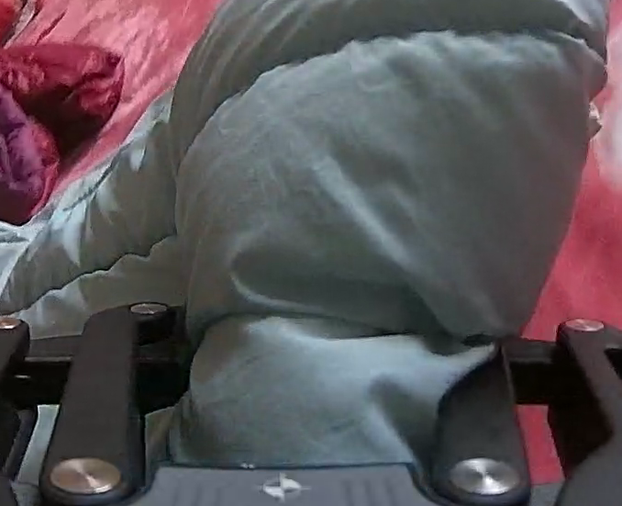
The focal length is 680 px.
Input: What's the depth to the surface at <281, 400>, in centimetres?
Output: 8.6 cm.
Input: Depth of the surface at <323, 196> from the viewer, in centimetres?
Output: 9.2 cm.
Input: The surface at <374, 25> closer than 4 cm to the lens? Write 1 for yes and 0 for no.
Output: 0
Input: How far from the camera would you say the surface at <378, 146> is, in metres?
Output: 0.092 m.
